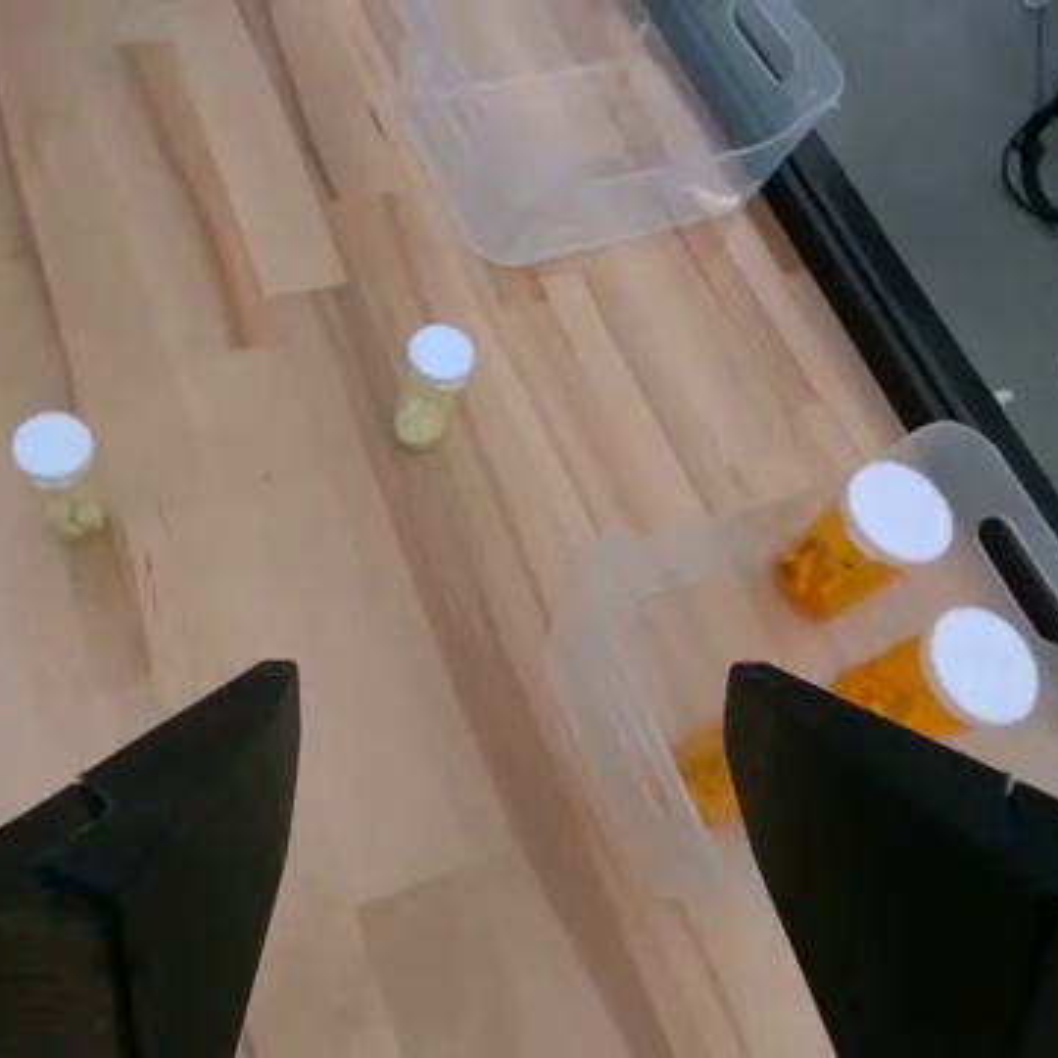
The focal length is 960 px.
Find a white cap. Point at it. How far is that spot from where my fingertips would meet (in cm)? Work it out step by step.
Where the fingertips would meet: pixel (528, 701), depth: about 10.9 cm
White cap: pixel (980, 659), depth: about 35.5 cm
Forward = object depth - fingertip depth = 35.5 - 10.9 = 24.6 cm
Right of the fingertips: about 19.3 cm
Down from the fingertips: about 2.7 cm
Total distance = sqrt(forward^2 + right^2 + down^2) = sqrt(24.6^2 + 19.3^2 + 2.7^2) = 31.4 cm
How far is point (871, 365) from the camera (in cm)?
50.3
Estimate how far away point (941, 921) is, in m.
0.07
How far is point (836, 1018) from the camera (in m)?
0.08
